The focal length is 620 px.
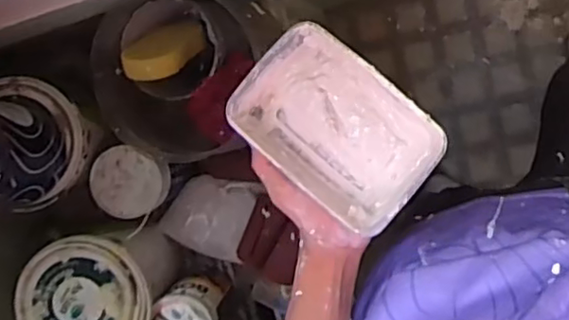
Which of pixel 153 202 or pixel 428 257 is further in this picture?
pixel 153 202

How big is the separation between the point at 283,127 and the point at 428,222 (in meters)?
0.168

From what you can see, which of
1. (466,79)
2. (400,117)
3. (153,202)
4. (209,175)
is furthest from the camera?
(466,79)

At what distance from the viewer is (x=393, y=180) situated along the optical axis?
1.744 feet

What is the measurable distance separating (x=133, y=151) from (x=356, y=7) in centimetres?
77.8

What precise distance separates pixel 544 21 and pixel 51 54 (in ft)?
3.487

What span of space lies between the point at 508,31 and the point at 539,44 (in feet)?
0.256

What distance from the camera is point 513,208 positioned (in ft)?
1.860

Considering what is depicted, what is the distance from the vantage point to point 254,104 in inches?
22.13

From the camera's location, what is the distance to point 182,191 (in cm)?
103.5

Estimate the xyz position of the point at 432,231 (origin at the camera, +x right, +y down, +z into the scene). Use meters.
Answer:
(0.139, 0.066, 0.573)

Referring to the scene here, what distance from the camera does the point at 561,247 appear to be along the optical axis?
466 mm

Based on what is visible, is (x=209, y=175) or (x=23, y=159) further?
(x=209, y=175)

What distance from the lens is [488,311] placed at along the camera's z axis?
0.453 metres

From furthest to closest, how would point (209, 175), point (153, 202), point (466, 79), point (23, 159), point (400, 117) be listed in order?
point (466, 79) > point (209, 175) > point (153, 202) > point (23, 159) > point (400, 117)

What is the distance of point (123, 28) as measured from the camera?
869 mm

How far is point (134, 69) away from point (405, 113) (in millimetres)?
470

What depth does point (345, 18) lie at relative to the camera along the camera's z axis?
4.883ft

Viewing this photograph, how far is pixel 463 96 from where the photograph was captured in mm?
1455

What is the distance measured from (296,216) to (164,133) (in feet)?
1.576

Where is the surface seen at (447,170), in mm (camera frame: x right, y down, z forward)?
(407, 27, 1506)

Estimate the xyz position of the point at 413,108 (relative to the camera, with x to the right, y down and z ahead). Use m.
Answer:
(0.109, -0.043, 0.509)

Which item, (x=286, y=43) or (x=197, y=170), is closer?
(x=286, y=43)
